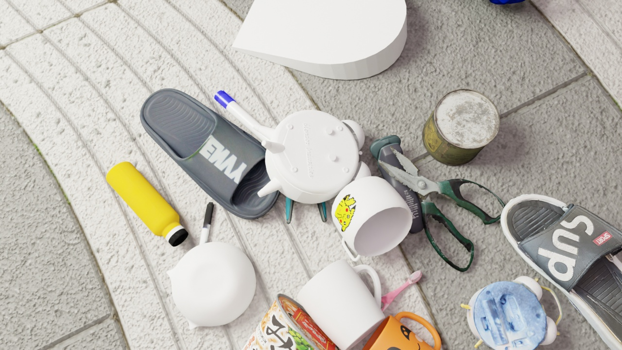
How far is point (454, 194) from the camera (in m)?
0.607
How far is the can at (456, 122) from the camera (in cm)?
64.1
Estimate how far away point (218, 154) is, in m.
0.607
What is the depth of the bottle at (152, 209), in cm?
64.2
